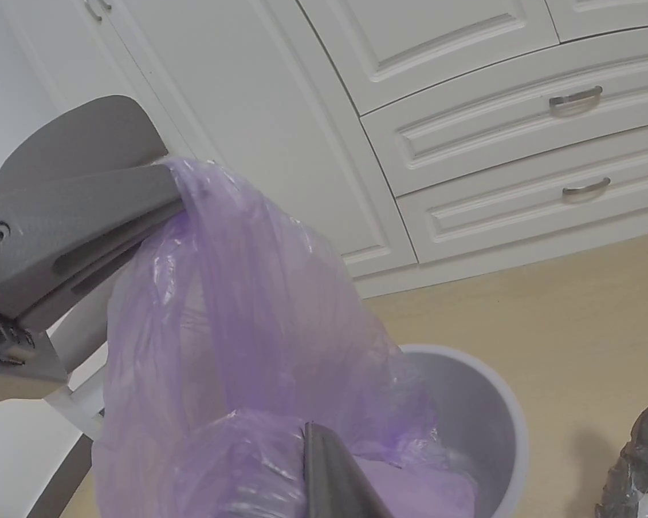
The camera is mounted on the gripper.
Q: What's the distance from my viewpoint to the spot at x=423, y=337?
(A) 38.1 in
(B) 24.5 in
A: (B)
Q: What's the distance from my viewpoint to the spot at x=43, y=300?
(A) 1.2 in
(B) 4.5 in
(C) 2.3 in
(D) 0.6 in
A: (C)
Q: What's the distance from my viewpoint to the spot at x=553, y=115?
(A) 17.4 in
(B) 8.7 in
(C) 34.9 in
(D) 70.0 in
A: (A)
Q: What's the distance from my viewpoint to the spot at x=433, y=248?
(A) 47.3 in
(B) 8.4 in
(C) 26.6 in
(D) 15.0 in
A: (C)
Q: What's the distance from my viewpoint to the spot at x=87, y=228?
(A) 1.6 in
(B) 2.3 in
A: (B)
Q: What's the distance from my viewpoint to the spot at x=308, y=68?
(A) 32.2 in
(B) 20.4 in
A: (B)
